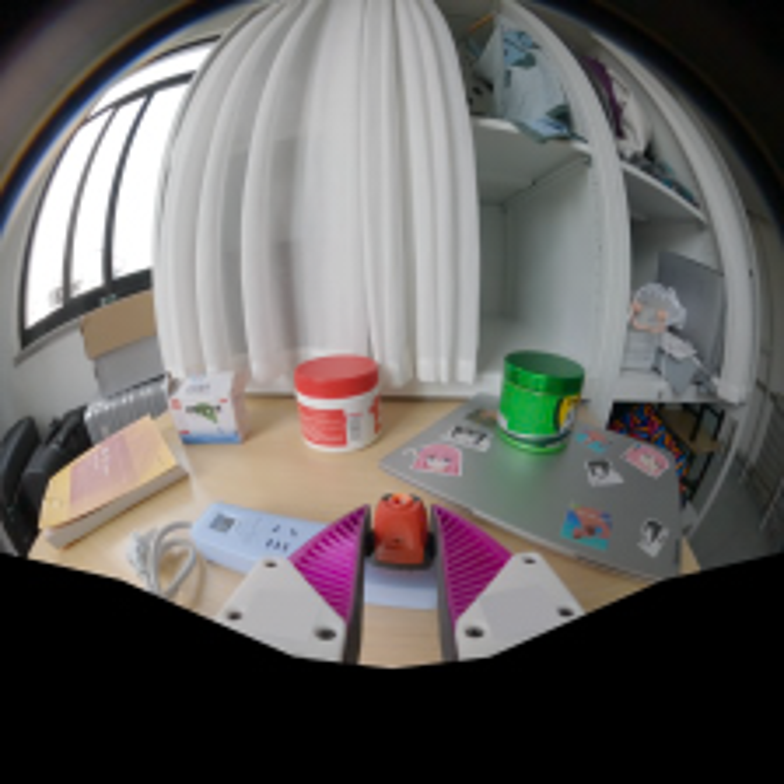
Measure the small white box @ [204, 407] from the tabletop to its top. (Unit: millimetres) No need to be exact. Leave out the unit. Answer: 81
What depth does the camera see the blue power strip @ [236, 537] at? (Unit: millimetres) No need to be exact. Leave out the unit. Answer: 179
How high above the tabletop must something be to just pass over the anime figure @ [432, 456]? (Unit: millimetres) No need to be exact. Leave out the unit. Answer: 16
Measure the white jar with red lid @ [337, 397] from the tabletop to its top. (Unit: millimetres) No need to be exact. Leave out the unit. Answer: 88
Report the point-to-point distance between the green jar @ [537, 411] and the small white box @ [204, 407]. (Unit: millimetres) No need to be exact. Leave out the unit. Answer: 379
